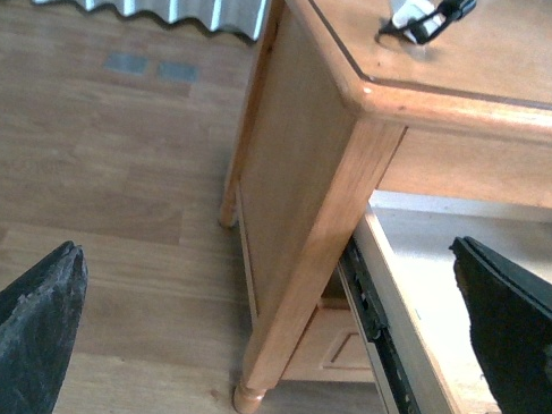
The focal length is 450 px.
Moving straight along its axis, the tool tip reaches the level of the drawer seen at 449,398 after 3 in.
The left-right offset of the drawer seen at 449,398 with respect to the end effector is 5 in right.
